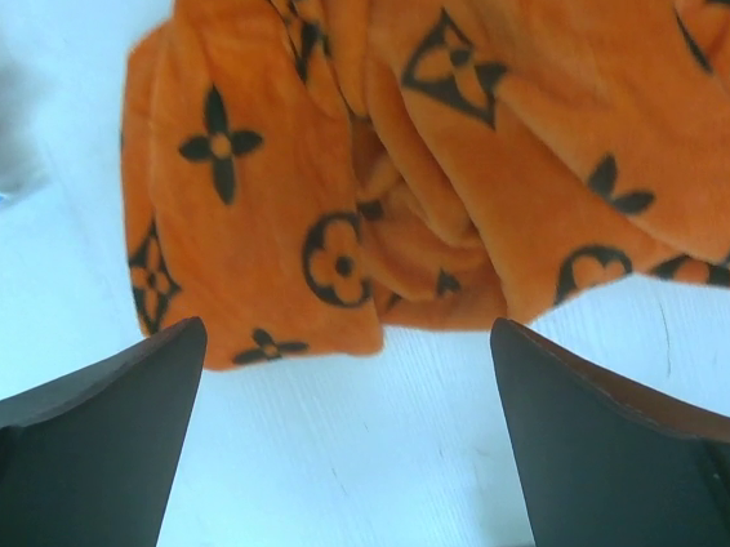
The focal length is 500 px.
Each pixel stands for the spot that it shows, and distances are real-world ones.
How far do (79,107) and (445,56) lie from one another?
10.06 inches

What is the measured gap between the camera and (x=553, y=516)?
0.107 meters

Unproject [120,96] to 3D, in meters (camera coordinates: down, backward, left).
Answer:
(-0.119, -0.330, 0.164)

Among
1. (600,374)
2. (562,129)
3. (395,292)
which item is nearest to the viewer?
(600,374)

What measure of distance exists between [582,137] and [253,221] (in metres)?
0.173

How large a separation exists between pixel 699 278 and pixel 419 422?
19.6 centimetres

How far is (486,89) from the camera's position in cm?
22.9

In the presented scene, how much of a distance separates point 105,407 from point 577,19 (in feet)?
0.746

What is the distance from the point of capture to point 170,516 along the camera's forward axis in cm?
40.5

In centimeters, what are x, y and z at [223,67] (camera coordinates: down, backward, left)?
(-11.0, -26.6, 7.6)

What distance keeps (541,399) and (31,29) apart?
1.288 ft

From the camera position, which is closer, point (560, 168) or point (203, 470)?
point (560, 168)

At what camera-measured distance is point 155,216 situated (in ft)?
0.951

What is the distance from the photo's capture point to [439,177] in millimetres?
264

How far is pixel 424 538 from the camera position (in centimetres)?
38.2

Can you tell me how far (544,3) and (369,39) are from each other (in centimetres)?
8.1

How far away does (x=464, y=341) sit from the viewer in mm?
341

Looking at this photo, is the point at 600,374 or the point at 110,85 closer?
the point at 600,374

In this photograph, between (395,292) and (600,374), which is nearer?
(600,374)

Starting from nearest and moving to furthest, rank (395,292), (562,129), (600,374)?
(600,374) < (562,129) < (395,292)

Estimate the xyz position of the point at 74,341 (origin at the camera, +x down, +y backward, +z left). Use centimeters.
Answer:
(5.2, -37.7, 22.4)

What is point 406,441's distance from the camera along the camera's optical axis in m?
0.363

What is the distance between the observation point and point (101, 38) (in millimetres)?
325
